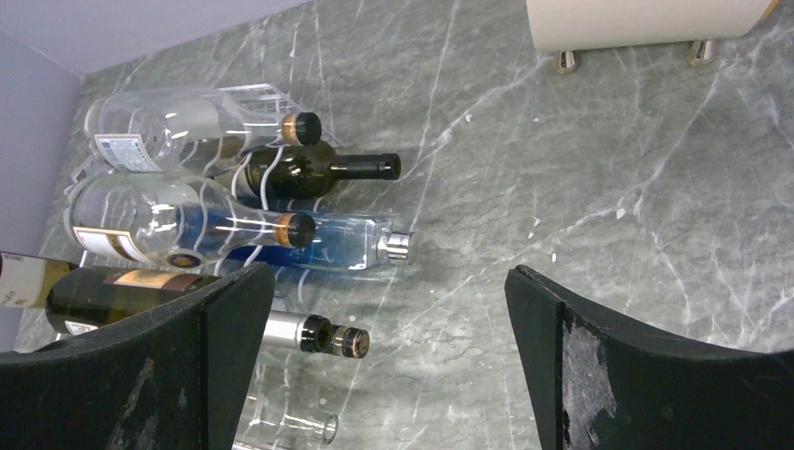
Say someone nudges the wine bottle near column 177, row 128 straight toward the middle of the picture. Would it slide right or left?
right

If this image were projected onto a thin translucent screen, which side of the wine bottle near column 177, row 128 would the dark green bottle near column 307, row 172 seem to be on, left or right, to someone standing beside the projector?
right

